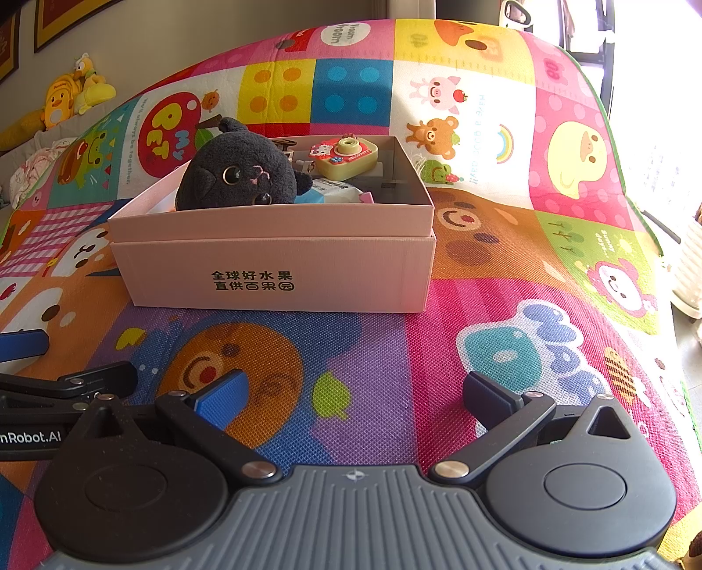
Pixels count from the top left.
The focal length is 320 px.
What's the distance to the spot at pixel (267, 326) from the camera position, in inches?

7.2 in

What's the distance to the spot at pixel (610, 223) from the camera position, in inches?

14.5 in

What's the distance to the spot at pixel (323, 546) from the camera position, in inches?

1.4 in

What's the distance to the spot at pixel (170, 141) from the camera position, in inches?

14.4 in

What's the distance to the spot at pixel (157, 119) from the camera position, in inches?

14.1 in

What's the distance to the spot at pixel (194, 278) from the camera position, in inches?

7.0 in

